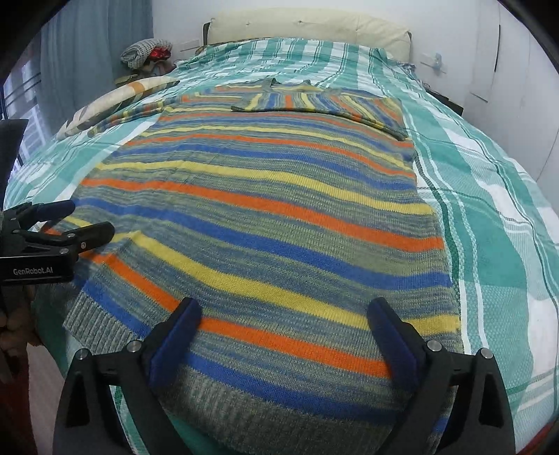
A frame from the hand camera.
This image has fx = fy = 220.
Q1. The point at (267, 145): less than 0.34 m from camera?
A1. Yes

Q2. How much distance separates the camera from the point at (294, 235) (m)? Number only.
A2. 0.117

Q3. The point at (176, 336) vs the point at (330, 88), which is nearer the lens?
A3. point at (176, 336)

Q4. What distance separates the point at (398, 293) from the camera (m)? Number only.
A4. 0.099

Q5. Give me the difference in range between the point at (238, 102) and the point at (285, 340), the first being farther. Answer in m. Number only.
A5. 0.204

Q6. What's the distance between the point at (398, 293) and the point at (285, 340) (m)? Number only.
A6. 0.063

